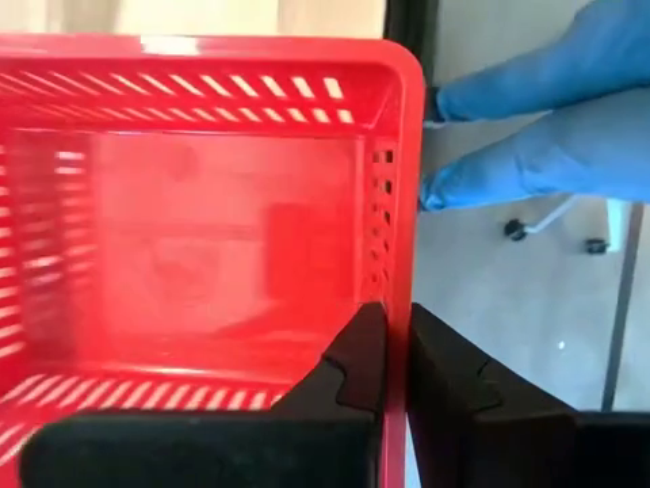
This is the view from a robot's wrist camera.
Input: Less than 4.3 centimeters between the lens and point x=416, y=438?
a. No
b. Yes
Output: a
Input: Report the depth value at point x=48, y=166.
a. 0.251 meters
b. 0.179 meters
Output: b
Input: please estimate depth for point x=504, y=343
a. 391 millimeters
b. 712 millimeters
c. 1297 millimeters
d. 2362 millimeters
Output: c
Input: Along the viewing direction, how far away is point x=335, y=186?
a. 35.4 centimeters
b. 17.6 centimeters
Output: b
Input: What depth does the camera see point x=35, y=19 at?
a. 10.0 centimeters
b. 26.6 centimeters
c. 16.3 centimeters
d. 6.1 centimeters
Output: c
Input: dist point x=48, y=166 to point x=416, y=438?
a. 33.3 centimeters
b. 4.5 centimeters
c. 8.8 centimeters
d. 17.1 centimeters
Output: d
